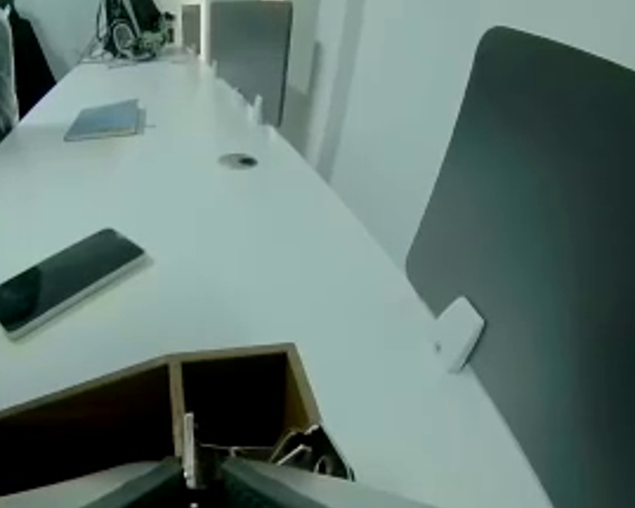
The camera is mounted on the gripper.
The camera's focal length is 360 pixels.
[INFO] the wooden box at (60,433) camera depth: 14 cm.
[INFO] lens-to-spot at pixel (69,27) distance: 180 cm.
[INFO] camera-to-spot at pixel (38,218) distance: 37 cm.
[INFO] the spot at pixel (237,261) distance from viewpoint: 38 cm.
